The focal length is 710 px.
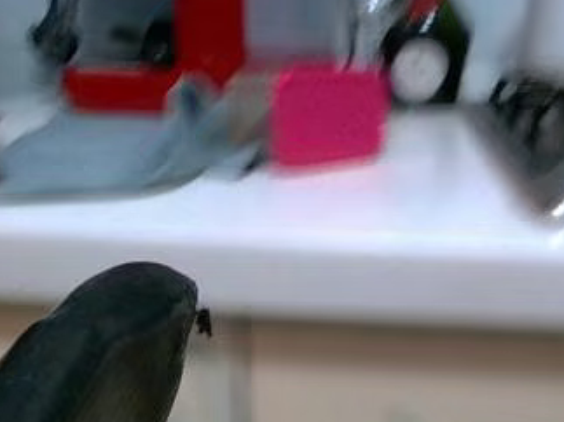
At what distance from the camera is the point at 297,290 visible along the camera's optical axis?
1.065ft

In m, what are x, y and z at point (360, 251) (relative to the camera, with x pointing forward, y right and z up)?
(0.319, 0.036, -0.019)

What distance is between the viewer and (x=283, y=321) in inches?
13.48

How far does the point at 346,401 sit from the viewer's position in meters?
0.354

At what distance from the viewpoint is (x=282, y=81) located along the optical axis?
0.423m

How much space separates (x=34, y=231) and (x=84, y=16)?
50.0 cm

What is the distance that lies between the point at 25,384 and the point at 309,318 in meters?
0.278

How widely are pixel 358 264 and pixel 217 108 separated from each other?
6.91 inches

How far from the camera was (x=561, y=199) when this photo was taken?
0.377m

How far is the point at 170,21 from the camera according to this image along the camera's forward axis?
78.1 centimetres

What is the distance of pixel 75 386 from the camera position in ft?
0.221

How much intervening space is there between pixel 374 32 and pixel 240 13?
15.4 cm

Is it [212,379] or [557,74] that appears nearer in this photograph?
[212,379]

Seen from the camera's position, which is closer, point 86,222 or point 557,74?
point 86,222

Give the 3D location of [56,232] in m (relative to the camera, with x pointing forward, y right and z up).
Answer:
(0.338, -0.103, -0.010)

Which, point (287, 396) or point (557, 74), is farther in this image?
point (557, 74)

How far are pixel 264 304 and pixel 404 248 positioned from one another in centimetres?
7.0

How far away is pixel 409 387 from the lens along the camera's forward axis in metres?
0.345

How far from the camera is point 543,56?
66.1 centimetres

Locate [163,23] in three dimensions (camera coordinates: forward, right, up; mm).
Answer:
(783, -126, 202)

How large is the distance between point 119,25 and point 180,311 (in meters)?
0.744
